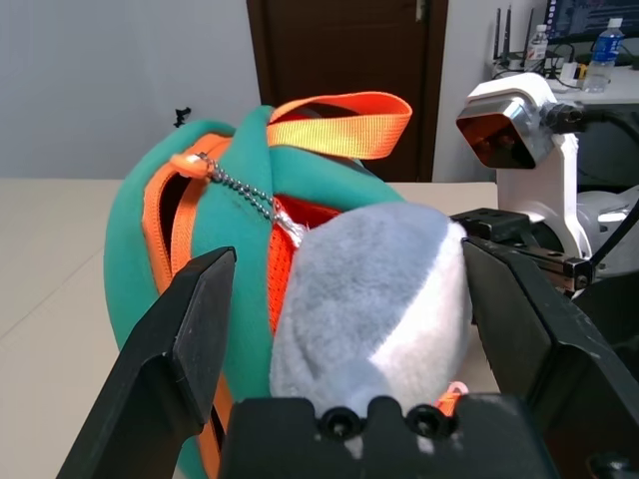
### What's the distance from my viewpoint to pixel (234, 297) in centimetres? Round it.
approx. 15 centimeters

### Which is further off, pixel (441, 436) or pixel (376, 347)?
pixel (376, 347)

### depth from camera for the grey plush toy at (349, 310)
Answer in centimetres. Round it.
approx. 11 centimeters

### Give me the direct distance from the grey plush toy at (349, 310) to pixel (234, 297). Answer in centimetres. Round it.
approx. 6 centimeters

### For this image, determine the depth of pixel (242, 243). Answer in centimetres. Round it.
approx. 15 centimeters

